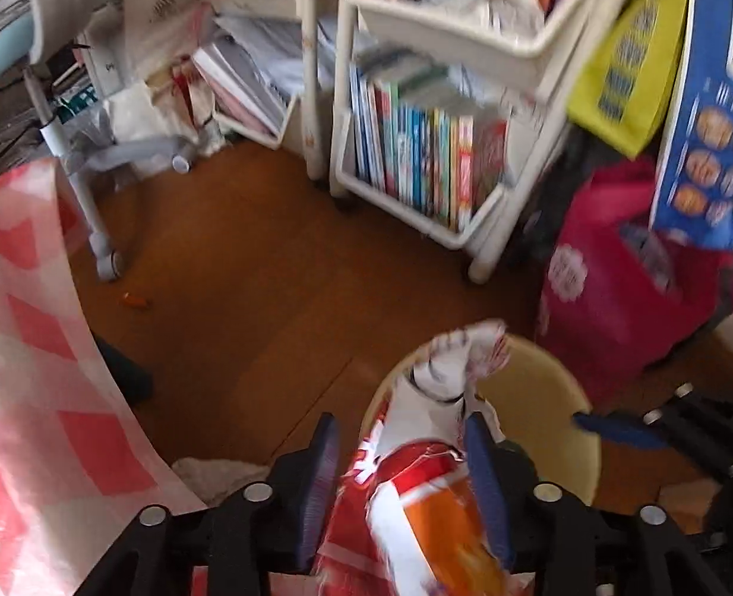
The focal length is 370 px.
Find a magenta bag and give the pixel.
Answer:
(609, 301)

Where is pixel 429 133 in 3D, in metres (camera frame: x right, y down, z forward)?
(0.082, -0.231, 0.469)

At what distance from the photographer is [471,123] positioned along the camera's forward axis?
451mm

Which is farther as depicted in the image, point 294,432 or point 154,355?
point 154,355

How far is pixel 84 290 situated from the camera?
1.884 ft

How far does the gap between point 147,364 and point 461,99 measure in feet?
2.12

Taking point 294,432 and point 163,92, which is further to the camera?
point 163,92

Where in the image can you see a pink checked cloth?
[3,372]

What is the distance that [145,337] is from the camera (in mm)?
532

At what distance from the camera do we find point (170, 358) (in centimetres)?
51.6

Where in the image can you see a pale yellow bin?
(568, 384)

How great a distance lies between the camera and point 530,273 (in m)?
0.61

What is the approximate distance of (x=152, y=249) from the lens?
0.62 m

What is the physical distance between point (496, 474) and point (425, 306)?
0.49 metres

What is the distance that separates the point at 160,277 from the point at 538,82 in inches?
25.10

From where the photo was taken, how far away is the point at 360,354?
52.9 cm

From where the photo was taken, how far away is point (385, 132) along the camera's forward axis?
0.49 m

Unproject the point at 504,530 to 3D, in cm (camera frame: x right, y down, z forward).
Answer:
(3.0, 5.1, 6.5)

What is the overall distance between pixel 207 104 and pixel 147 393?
20.65 inches

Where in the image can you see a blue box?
[722,123]

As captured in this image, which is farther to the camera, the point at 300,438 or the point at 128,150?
the point at 128,150
